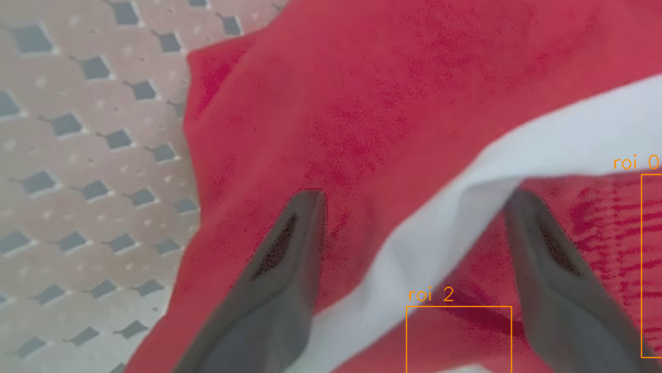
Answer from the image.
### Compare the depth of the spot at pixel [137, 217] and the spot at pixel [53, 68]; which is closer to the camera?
the spot at pixel [53, 68]

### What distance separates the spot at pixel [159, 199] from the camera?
16.2 centimetres

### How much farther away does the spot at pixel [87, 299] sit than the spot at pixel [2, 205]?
3.2 centimetres

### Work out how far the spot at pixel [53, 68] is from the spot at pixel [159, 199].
5.2 centimetres

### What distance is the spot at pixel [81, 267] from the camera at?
15.3 centimetres

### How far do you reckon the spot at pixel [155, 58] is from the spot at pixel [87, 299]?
6.8 centimetres

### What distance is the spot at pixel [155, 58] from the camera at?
14.2 centimetres

